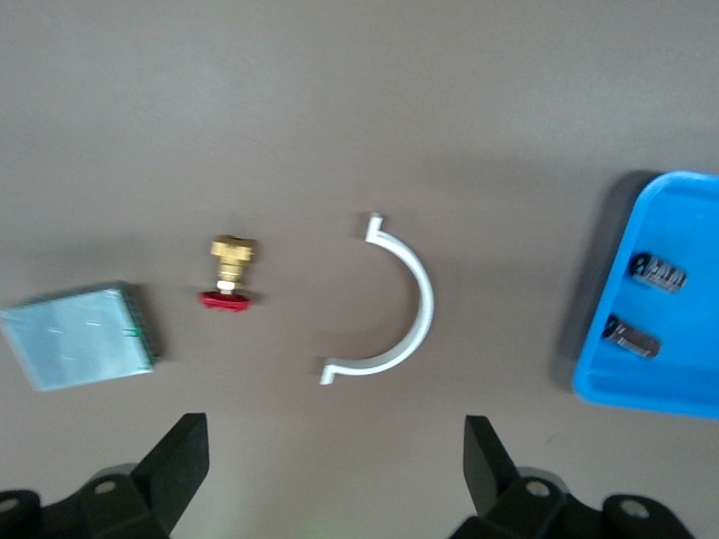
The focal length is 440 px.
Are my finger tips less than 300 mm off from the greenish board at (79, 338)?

no

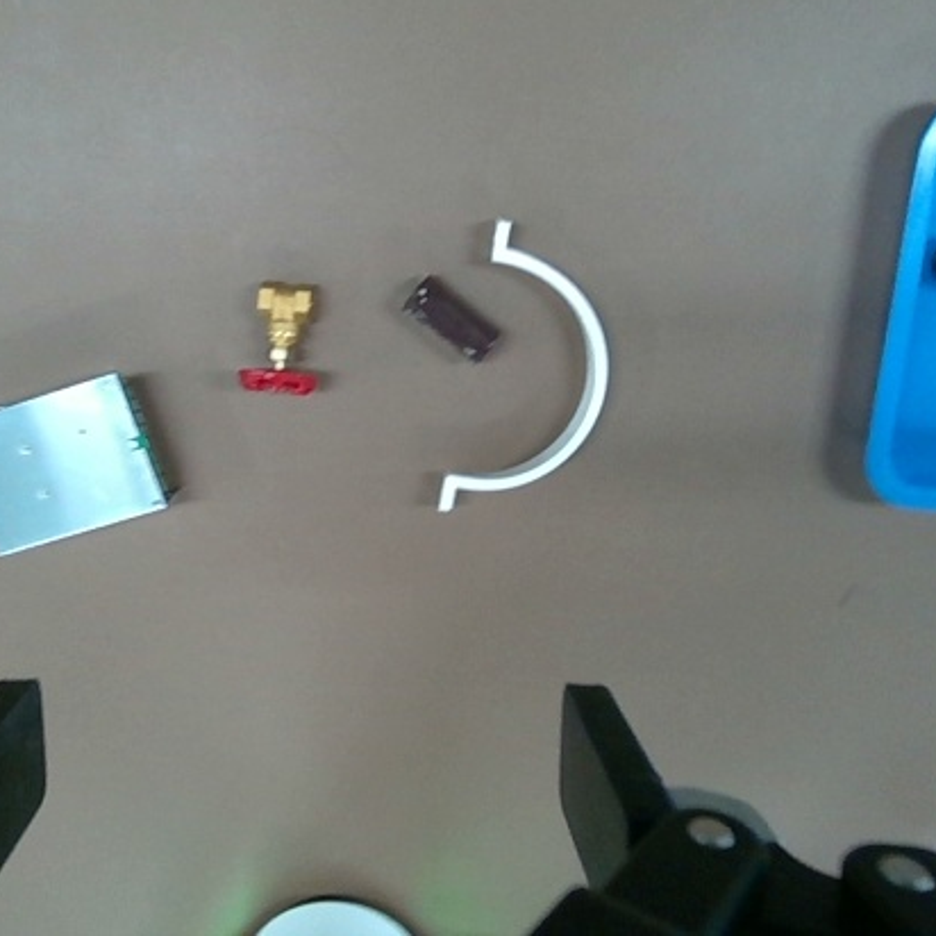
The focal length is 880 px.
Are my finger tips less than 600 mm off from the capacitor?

yes

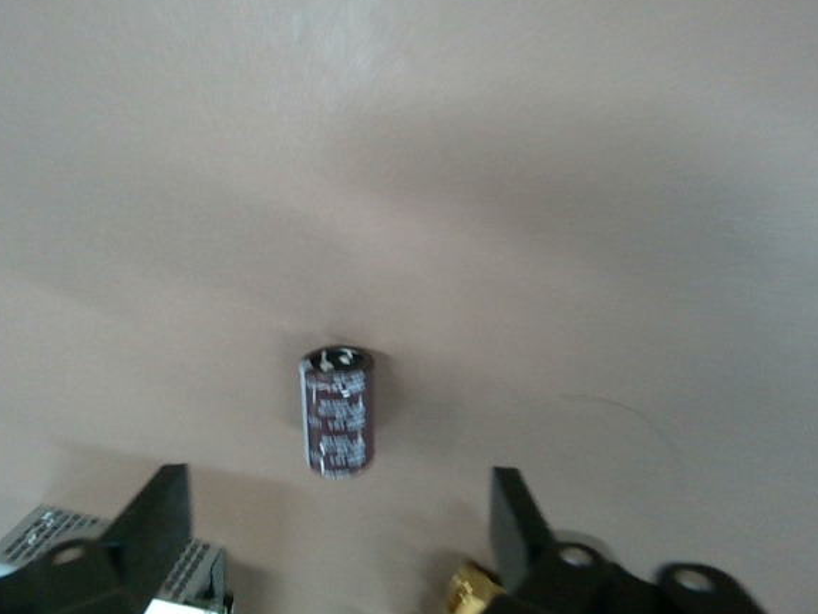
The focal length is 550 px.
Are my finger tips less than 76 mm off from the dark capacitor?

yes

